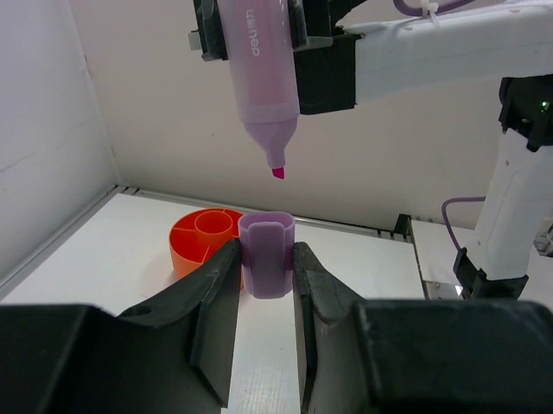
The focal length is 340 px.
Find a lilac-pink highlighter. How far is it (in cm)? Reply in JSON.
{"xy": [256, 26], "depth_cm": 11.0}
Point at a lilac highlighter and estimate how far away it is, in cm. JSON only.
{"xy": [265, 232], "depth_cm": 13.7}
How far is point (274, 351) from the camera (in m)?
0.498
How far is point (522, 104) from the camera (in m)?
0.343
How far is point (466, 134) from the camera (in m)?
0.671
